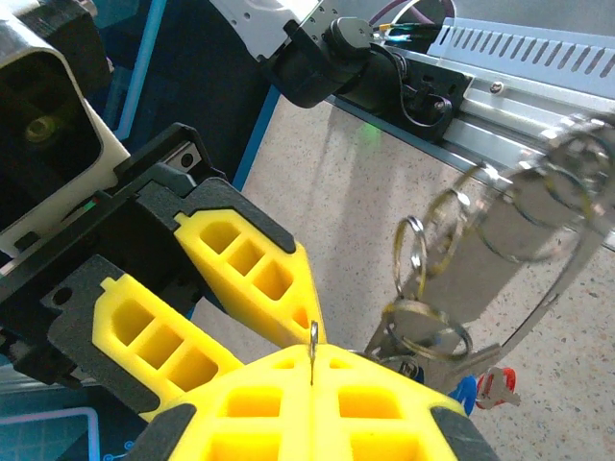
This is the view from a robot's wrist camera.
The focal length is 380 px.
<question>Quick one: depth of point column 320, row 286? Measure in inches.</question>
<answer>18.9 in.</answer>
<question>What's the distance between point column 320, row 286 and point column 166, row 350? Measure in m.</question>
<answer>0.380 m.</answer>
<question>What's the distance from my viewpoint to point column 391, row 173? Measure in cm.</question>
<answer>41.3 cm.</answer>
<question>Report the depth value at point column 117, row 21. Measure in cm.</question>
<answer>52.7 cm.</answer>
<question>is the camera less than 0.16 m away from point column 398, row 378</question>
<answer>Yes.</answer>
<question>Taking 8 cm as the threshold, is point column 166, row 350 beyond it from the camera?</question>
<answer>Yes.</answer>
